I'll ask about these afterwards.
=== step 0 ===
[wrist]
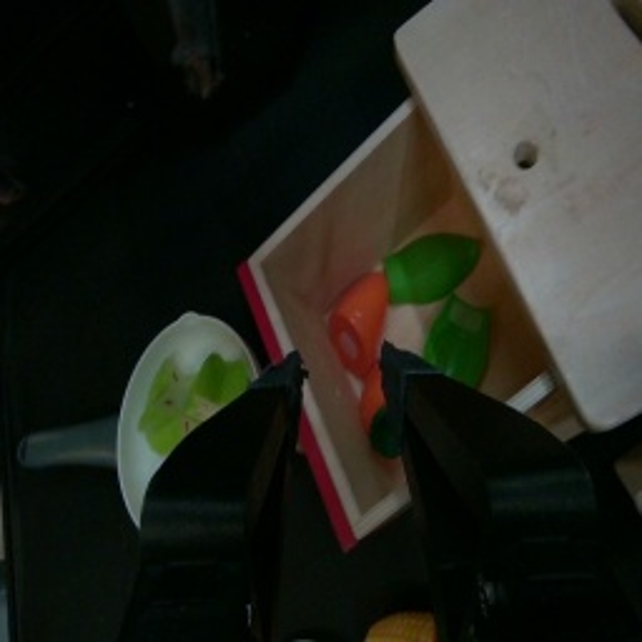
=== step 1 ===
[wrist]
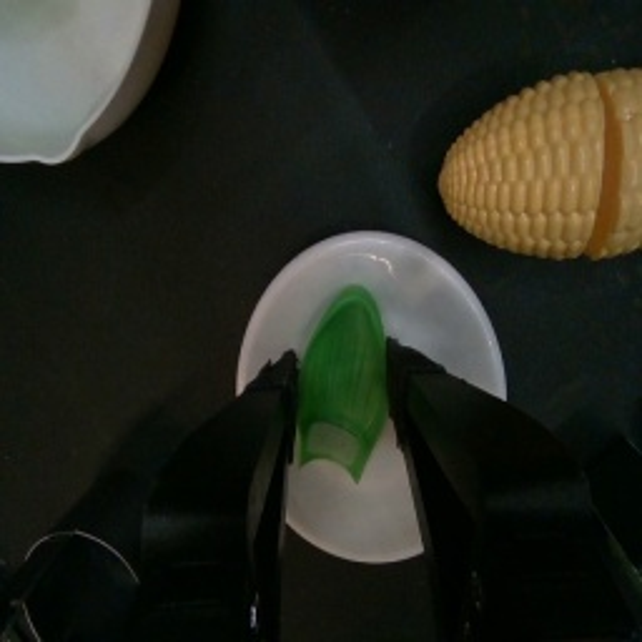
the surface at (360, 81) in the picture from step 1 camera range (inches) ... 6
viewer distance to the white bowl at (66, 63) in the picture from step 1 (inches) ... 6
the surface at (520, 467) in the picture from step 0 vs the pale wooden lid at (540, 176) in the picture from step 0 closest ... surface at (520, 467) in the picture from step 0
